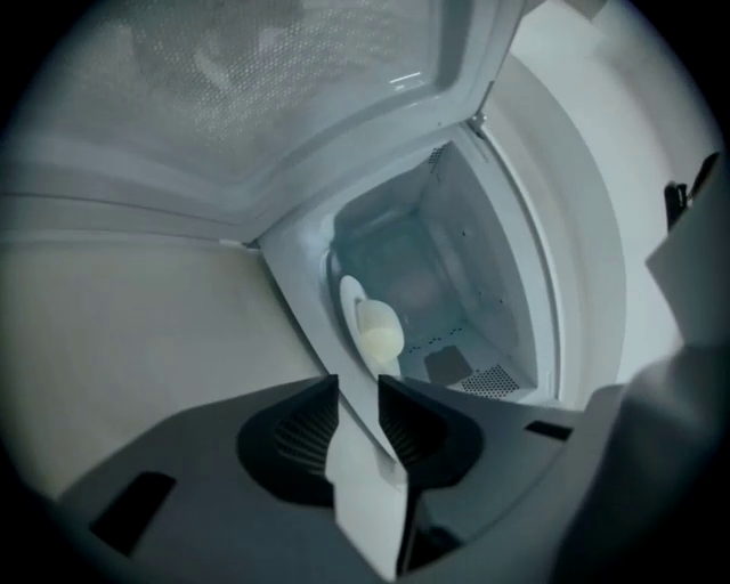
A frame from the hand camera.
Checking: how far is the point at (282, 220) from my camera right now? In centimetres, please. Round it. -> 14
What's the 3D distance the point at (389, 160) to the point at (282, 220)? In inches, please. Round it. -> 4
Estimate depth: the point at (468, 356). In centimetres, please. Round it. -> 26
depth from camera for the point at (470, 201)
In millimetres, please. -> 143
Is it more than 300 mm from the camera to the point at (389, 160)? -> no
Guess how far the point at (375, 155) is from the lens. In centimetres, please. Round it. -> 11
